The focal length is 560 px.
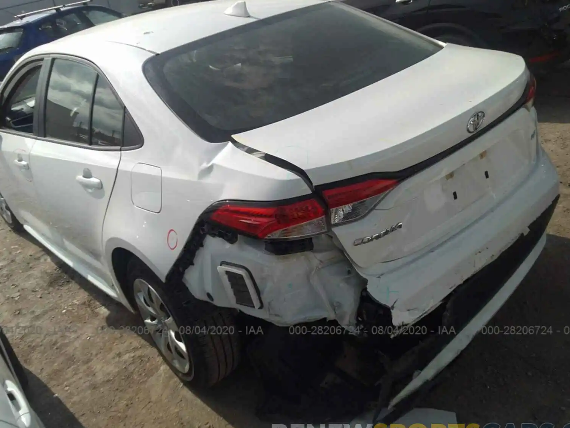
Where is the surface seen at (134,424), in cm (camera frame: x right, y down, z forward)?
(-77, 107, 287)

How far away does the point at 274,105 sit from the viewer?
2.44 metres

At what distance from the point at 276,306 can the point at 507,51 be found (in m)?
3.92

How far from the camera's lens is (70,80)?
314cm

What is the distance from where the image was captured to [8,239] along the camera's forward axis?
513 centimetres

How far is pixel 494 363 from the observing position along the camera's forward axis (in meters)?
2.75

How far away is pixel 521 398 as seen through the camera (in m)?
2.55

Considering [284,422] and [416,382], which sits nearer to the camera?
[416,382]

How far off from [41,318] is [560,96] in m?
5.24

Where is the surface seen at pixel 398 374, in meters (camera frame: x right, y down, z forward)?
(0.44, 0.62, 2.19)

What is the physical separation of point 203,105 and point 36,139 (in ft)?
5.13

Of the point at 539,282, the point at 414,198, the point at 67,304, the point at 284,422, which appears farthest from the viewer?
the point at 67,304

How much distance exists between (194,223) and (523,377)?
1.70 meters

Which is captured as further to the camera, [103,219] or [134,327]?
[134,327]

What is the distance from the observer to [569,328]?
9.33 feet

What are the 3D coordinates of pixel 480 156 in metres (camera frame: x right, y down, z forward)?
(0.82, -0.24, 2.33)

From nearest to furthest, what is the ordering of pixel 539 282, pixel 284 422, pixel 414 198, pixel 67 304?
pixel 414 198 → pixel 284 422 → pixel 539 282 → pixel 67 304

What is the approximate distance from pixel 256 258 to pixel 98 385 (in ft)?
5.53

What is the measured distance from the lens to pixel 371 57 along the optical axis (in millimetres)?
2801

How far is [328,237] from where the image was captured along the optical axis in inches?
79.8

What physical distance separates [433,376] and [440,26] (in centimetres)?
389

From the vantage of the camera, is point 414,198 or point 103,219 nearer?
point 414,198

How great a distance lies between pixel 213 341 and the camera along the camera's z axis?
8.54 ft
